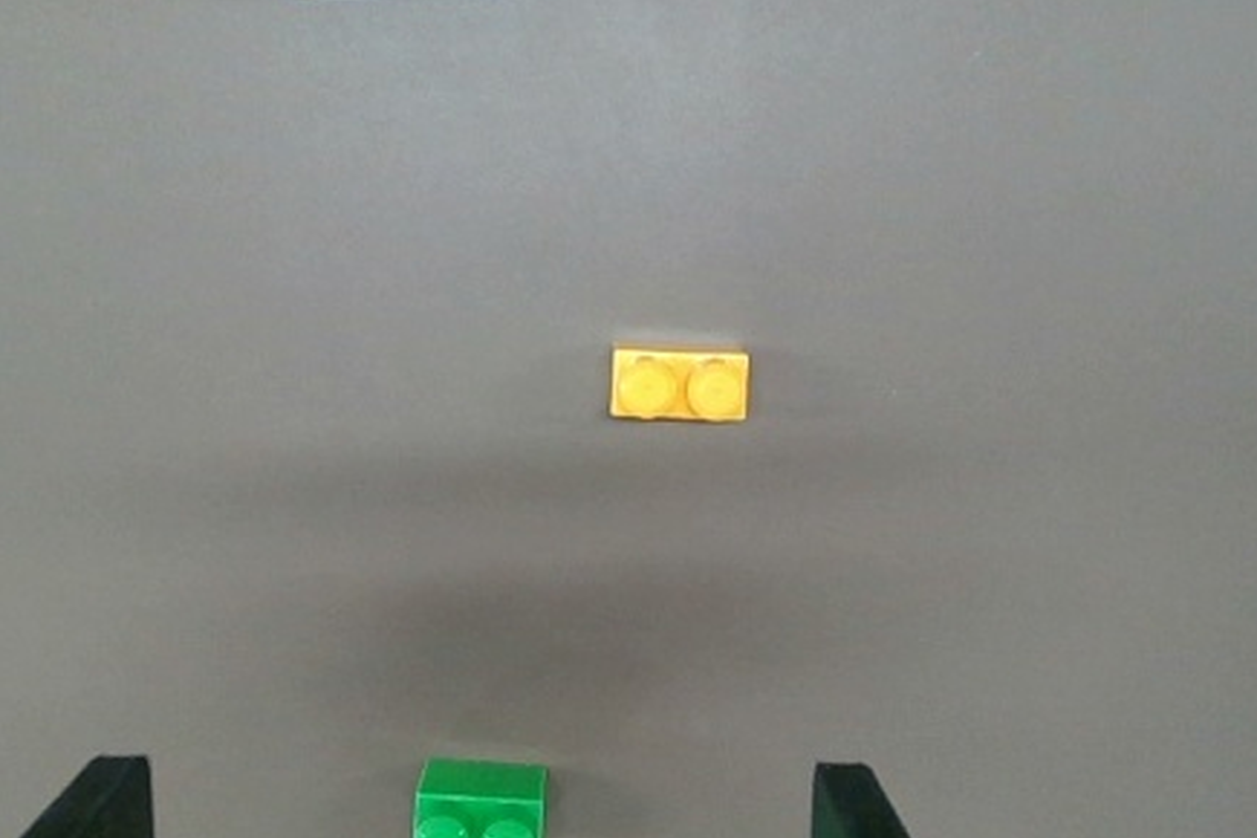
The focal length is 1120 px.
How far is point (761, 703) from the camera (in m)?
0.574
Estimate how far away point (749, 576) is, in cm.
56.5
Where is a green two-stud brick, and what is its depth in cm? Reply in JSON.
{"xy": [481, 807], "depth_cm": 54.6}
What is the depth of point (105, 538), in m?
0.566
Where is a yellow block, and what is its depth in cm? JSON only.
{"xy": [660, 382], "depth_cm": 51.2}
